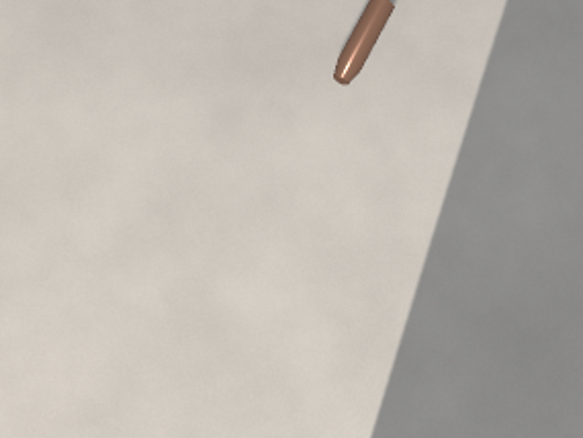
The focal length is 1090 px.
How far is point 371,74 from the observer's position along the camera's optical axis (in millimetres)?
397

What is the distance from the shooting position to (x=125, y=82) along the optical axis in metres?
0.40

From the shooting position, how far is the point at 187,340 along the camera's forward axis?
372 mm

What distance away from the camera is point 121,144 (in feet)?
1.28

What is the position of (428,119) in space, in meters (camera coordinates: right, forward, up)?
(0.050, 0.393, 0.036)

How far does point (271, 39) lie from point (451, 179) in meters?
0.08

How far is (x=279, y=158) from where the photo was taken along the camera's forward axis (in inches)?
15.31

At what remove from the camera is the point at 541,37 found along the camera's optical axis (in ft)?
1.32

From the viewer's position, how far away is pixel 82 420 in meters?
0.37

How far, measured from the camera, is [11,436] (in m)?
0.36

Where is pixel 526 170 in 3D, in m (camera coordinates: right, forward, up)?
(0.085, 0.388, 0.017)

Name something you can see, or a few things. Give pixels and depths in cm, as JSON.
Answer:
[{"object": "plug", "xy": [367, 33], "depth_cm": 39.1}]
